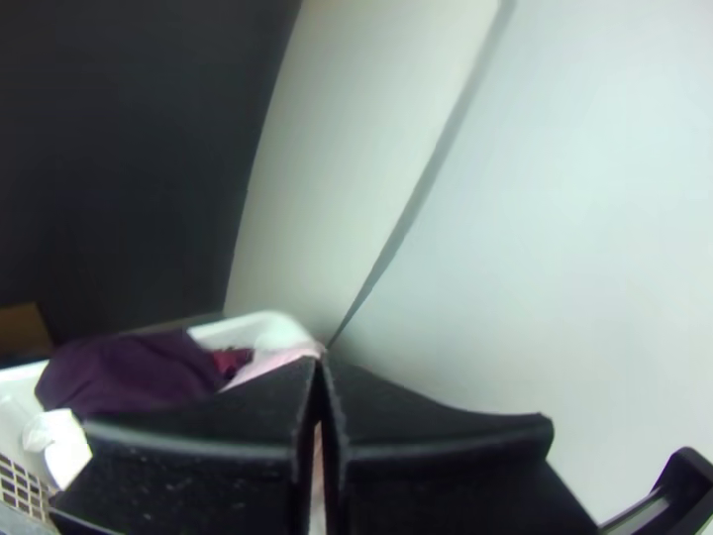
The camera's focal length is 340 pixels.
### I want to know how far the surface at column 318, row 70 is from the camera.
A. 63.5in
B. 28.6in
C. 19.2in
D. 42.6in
B

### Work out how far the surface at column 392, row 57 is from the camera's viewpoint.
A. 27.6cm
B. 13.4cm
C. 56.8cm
C

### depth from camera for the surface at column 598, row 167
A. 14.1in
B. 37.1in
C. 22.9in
A

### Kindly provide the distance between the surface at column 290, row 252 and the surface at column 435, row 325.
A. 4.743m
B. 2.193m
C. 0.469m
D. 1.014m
C

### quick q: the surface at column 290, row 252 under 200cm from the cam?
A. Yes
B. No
A

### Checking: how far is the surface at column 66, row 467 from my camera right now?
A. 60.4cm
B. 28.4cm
B

